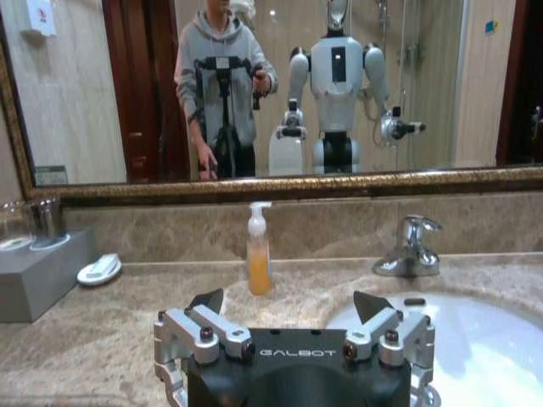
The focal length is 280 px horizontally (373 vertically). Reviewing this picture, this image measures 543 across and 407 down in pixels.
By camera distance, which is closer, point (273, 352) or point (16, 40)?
point (273, 352)

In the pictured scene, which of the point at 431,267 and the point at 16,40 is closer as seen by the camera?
the point at 431,267

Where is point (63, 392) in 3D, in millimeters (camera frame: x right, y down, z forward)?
(-280, 183, 352)

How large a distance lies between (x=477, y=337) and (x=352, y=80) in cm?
81.1

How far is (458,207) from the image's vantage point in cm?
57.2

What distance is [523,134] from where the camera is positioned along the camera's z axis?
137.7cm

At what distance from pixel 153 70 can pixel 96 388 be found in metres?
1.52

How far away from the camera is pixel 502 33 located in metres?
1.48

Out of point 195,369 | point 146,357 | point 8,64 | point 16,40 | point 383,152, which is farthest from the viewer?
point 383,152

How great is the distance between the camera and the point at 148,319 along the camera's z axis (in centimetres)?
46.8

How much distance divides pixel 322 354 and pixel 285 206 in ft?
1.58

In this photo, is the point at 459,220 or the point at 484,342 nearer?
the point at 484,342

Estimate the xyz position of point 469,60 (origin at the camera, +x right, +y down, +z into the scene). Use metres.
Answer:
(1.218, -0.688, 1.730)

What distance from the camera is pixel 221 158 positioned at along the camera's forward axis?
131.4cm

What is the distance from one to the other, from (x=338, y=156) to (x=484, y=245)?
0.62m

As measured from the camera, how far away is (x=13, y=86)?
574 mm

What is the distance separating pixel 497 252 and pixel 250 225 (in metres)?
0.52

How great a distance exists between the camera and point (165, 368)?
0.447ft

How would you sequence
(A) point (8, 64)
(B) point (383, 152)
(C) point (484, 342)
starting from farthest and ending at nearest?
(B) point (383, 152) → (A) point (8, 64) → (C) point (484, 342)

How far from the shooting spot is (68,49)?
2.737 feet

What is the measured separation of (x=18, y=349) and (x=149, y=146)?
4.337 ft

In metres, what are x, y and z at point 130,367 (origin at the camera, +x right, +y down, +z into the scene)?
(-0.208, 0.172, 0.381)

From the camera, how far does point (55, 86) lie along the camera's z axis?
785 mm
